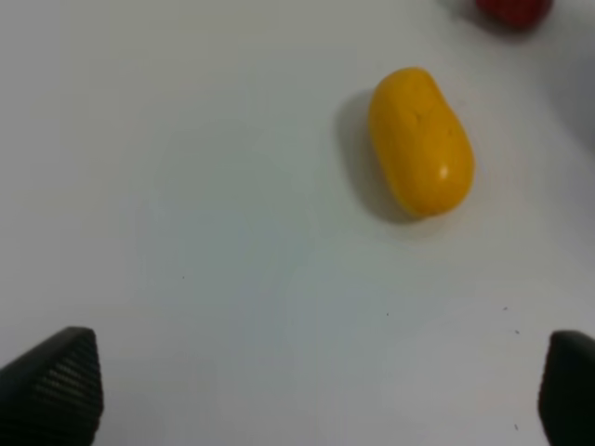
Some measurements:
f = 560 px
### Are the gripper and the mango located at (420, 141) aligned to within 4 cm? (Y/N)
N

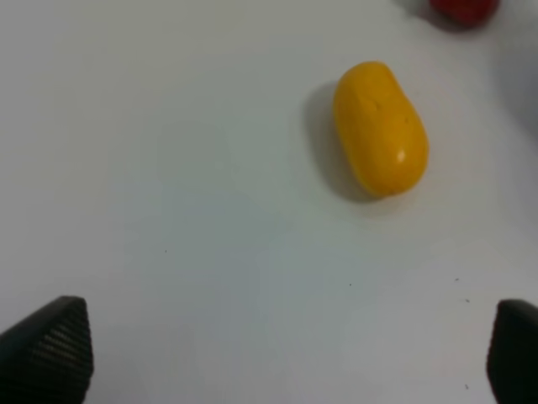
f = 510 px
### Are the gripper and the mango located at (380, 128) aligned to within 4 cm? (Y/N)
N

